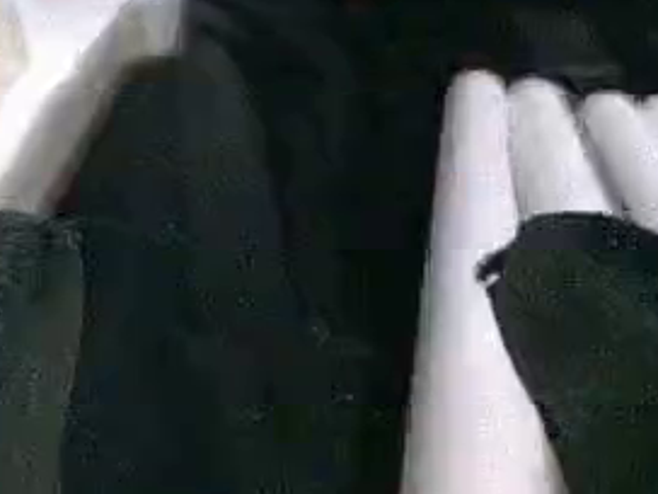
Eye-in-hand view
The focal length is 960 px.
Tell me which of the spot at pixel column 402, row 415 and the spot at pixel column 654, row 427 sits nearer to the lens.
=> the spot at pixel column 654, row 427
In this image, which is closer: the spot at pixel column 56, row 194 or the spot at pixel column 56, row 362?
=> the spot at pixel column 56, row 362
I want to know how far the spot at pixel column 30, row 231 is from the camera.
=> 9 centimetres
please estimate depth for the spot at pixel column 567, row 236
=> 9 centimetres
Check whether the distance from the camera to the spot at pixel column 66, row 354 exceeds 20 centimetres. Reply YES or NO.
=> NO
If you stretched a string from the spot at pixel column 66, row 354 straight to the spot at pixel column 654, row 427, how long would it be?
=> 5 centimetres
